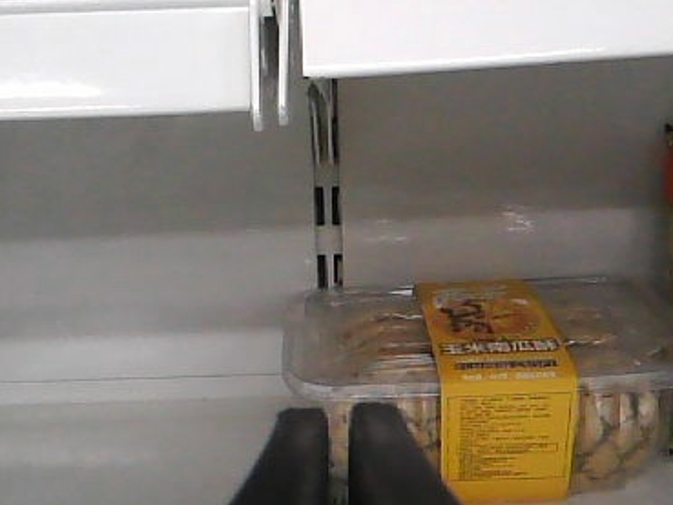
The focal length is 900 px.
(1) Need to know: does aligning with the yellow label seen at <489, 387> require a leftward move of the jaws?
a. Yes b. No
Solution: b
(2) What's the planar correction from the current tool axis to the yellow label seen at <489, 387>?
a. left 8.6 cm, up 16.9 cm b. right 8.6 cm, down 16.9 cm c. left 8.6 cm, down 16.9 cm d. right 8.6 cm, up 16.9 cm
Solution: b
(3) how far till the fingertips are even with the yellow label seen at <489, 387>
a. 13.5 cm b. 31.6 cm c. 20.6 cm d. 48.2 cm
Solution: b
